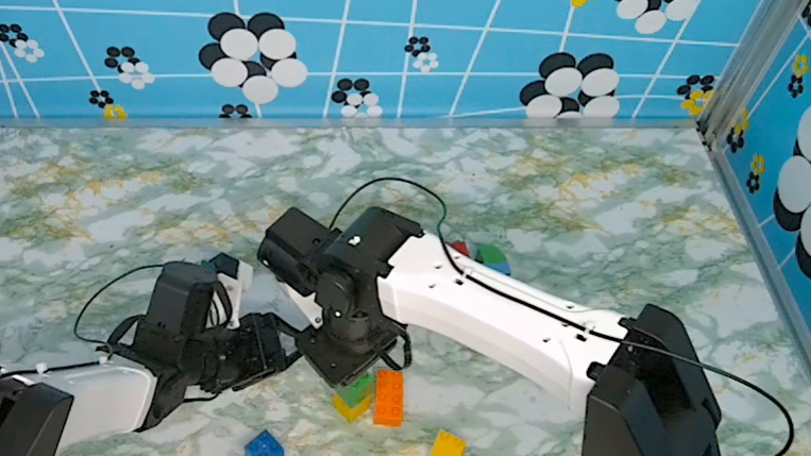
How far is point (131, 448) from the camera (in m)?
0.90
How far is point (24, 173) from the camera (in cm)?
116.9
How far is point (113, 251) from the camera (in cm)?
108.3
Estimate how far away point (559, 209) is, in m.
1.12
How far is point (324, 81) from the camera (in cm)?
121.7
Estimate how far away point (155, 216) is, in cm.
112.2
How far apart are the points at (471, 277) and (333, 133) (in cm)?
65.3
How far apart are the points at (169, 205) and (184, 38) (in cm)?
24.9
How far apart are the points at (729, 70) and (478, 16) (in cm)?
40.1
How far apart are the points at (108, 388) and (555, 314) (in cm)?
34.2
